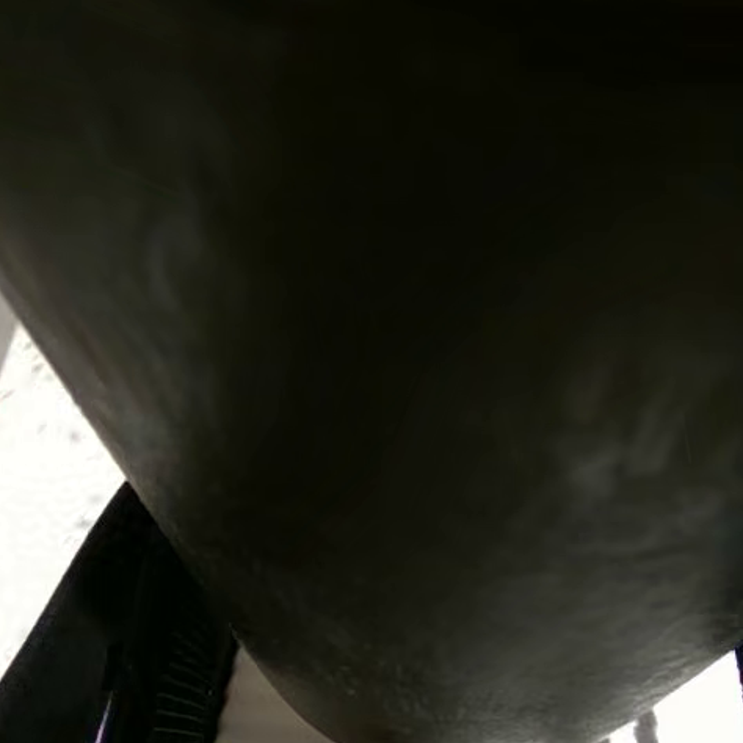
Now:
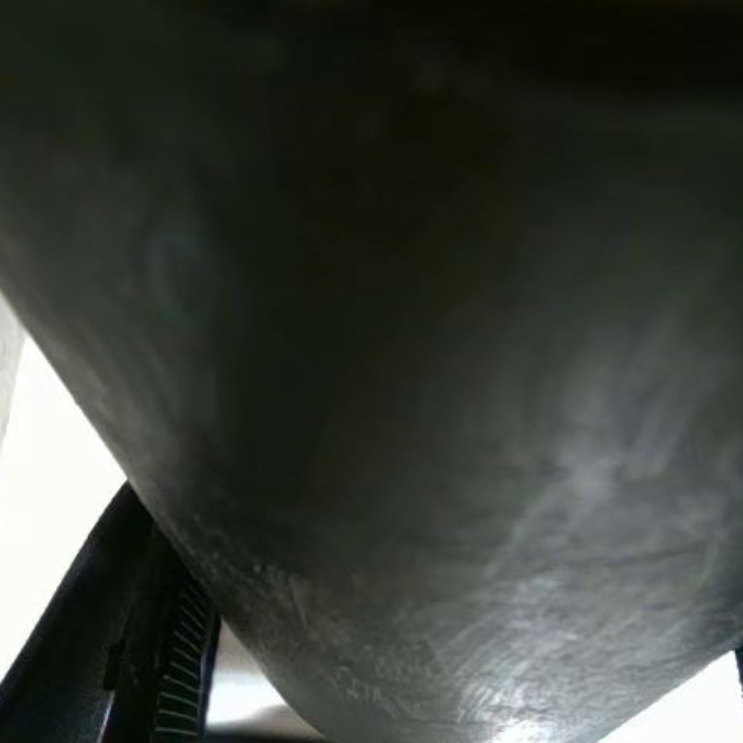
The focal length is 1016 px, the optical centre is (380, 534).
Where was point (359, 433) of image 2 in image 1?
on the gripper
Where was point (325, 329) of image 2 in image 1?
on the gripper
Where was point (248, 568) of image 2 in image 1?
on the gripper
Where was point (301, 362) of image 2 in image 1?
on the gripper
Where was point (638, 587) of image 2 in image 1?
on the gripper
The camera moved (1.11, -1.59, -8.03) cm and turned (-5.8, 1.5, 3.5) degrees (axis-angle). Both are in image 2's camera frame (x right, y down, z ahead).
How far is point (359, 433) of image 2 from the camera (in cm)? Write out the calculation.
In image 1: it moves with the camera, so can't triangulate
Depth by eye ~ 5.4 cm
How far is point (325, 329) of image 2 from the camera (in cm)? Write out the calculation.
In image 1: it moves with the camera, so can't triangulate
Depth by eye ~ 4.7 cm
